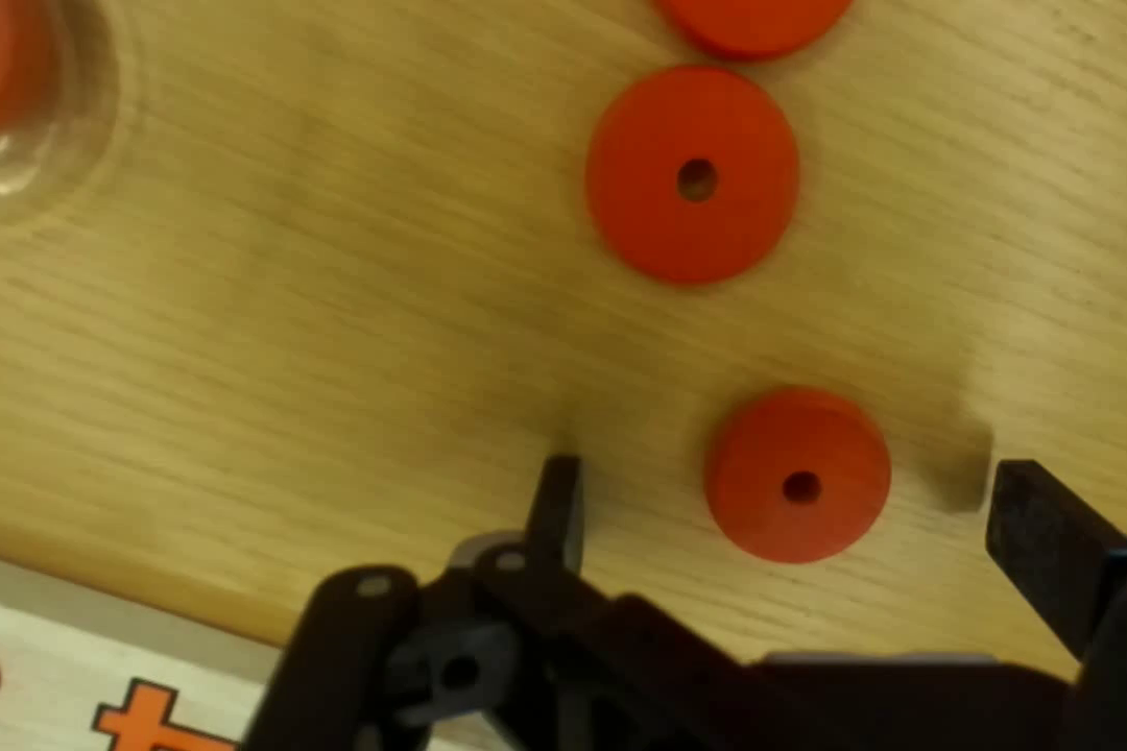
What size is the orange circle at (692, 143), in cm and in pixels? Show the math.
True size ≈ 3.6 cm
Opposite edges: (692, 67), (692, 284)
Apparent size = 284 - 67 = 217 px
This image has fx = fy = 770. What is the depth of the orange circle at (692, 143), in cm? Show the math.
Distance from the camera = focal length · true size / apparent size = 770 · 3.6 / 217 = 12.8 cm
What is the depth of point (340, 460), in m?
0.153
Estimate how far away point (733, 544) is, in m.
0.166
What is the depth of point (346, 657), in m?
0.093
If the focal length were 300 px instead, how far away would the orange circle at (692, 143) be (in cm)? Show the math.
Distance from the camera = focal length · true size / apparent size = 300 · 3.6 / 217 = 5.0 cm
